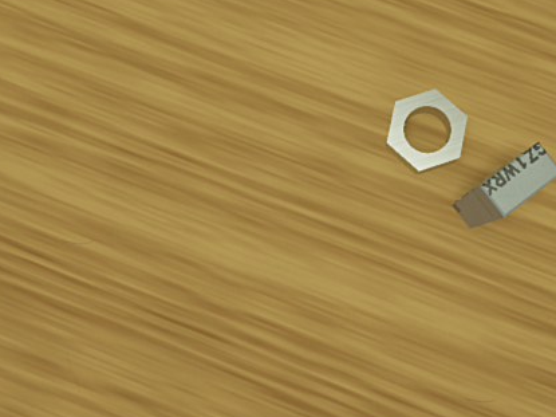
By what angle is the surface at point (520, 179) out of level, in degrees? 0
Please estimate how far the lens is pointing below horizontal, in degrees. 83
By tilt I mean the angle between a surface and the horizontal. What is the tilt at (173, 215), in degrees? 0
